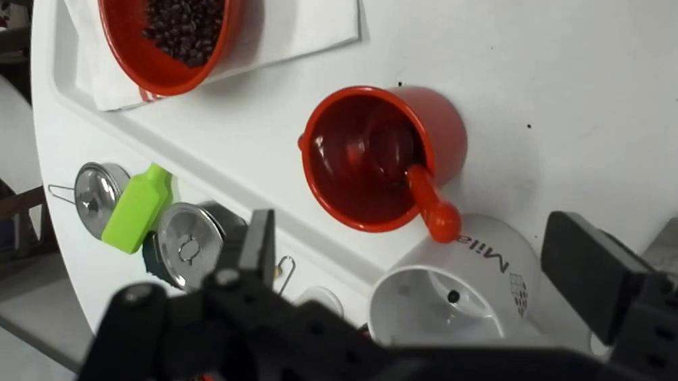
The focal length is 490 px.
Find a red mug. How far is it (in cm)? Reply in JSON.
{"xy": [383, 138], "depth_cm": 35.7}
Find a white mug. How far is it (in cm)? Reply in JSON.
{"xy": [449, 315], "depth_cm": 35.2}
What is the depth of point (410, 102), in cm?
28.5
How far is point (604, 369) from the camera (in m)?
0.079
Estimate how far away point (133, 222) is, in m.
0.523
